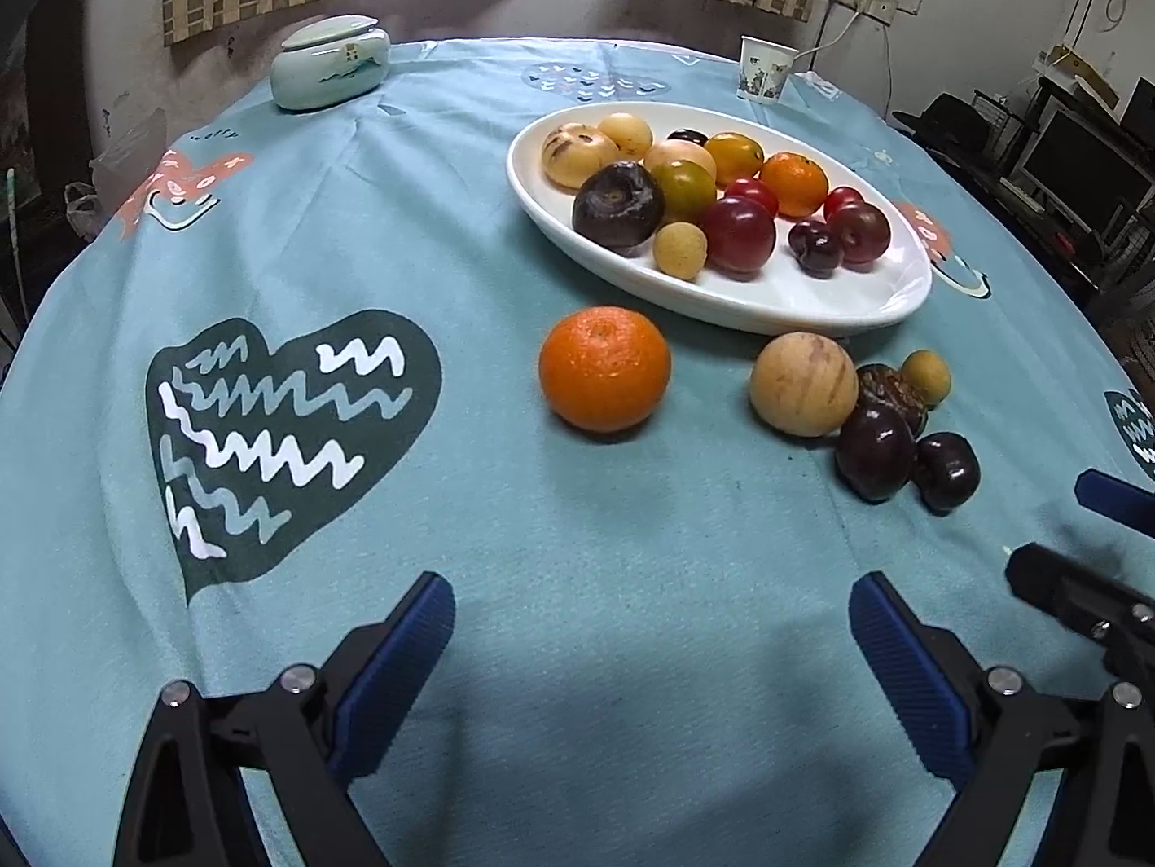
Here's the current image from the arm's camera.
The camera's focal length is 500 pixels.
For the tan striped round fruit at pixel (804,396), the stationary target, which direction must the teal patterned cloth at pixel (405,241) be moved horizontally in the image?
right
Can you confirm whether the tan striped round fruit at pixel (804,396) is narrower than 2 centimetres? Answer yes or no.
no
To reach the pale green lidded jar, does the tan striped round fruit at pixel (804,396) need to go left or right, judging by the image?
left
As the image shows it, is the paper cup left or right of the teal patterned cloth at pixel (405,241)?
right
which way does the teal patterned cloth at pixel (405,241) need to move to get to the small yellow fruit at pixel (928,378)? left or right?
right
